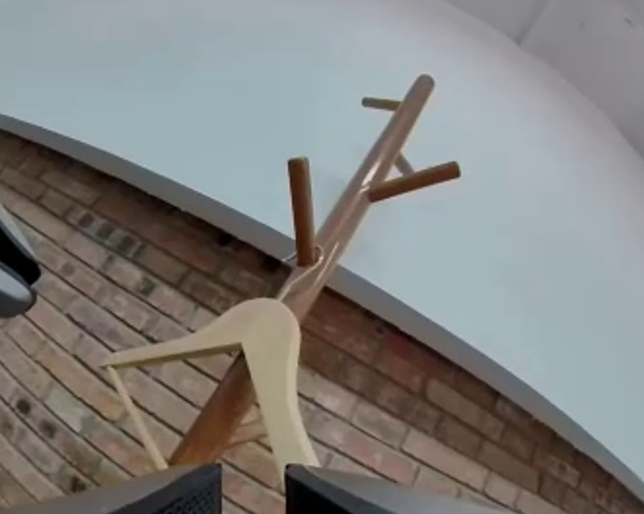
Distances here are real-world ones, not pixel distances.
How far is the spot at pixel (390,263) from the spot at pixel (109,119)? Answer: approximately 64.1 centimeters
hey which is further back, the spot at pixel (304,271) or the spot at pixel (20,382) Answer: the spot at pixel (20,382)
I want to know how far the spot at pixel (458,199) is from the spot at pixel (96,275). Answer: approximately 75.7 centimeters
How far off is the spot at pixel (390,263) from whoever took this picture? Answer: approximately 48.6 centimeters
Please tell me the depth of the spot at pixel (458,199) as seen from the camera. Answer: approximately 57.6 centimeters
Can you tell how far the spot at pixel (84,220) is from the camera? Answer: approximately 56.2 centimeters
How far apart, point to point, are the spot at pixel (84,220) and the spot at pixel (304,271)? Answer: approximately 62.9 centimeters
please estimate depth for the spot at pixel (96,275) Answer: approximately 51.2 centimeters
